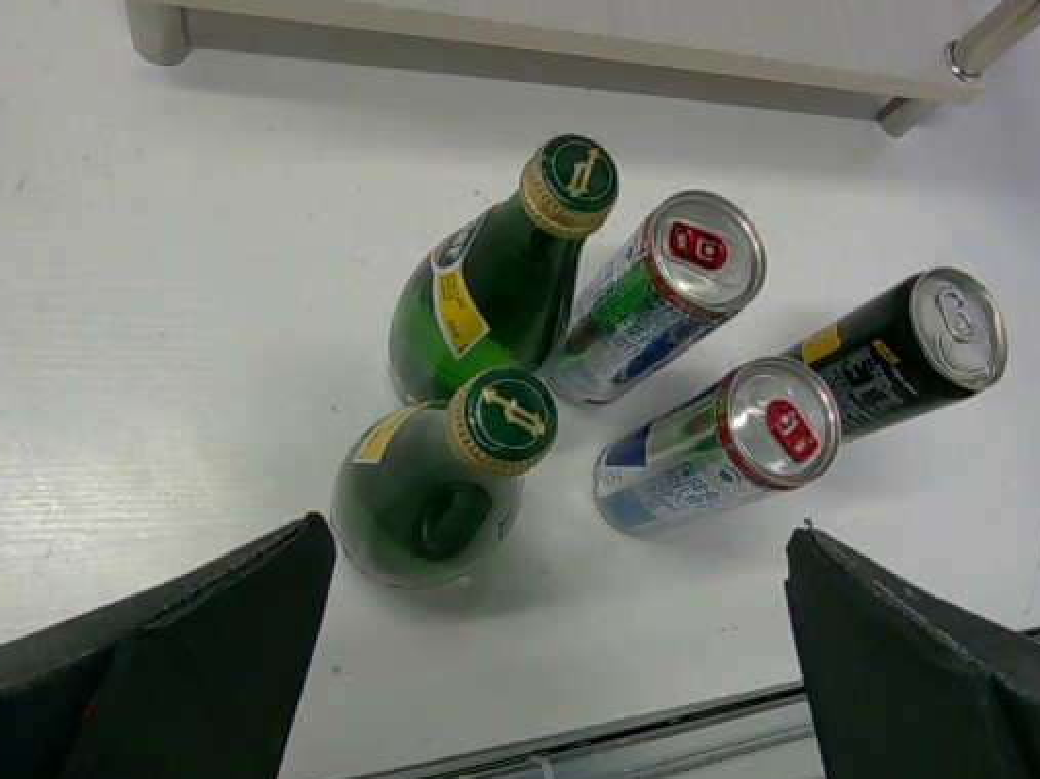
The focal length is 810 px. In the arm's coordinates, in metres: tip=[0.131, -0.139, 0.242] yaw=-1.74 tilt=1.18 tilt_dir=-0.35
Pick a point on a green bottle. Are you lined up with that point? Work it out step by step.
Green bottle: at (489, 300)
Spot straight below the gripper: (365, 612)
Error right in the image ~ 0.015 m
Error up in the image ~ 0.100 m
Image right, in the arm's axes = (cos(yaw), sin(yaw)) = (cos(-1.74), sin(-1.74)) = (-0.168, -0.986)
Image up, in the arm's axes = (-sin(yaw), cos(yaw)) = (0.986, -0.168)
Move = error right * image right + error up * image up = 0.015 * (-0.168, -0.986) + 0.100 * (0.986, -0.168) = (0.096, -0.032) m
New position = tip + move = (0.131, -0.139) + (0.096, -0.032) = (0.227, -0.171) m
Distance to move = sqrt(0.096**2 + (-0.032)**2) = 0.101 m
Lined up (within 0.02 m)? 0.101 >= 0.02, so no
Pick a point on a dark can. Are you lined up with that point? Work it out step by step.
Dark can: at (926, 345)
Spot straight below the gripper: (365, 612)
Error right in the image ~ 0.190 m
Error up in the image ~ 0.104 m
Image right, in the arm's axes = (cos(yaw), sin(yaw)) = (cos(-1.74), sin(-1.74)) = (-0.168, -0.986)
Image up, in the arm's axes = (-sin(yaw), cos(yaw)) = (0.986, -0.168)
Move = error right * image right + error up * image up = 0.190 * (-0.168, -0.986) + 0.104 * (0.986, -0.168) = (0.071, -0.205) m
New position = tip + move = (0.131, -0.139) + (0.071, -0.205) = (0.202, -0.344) m
Distance to move = sqrt(0.071**2 + (-0.205)**2) = 0.217 m
Lined up (within 0.02 m)? 0.217 >= 0.02, so no
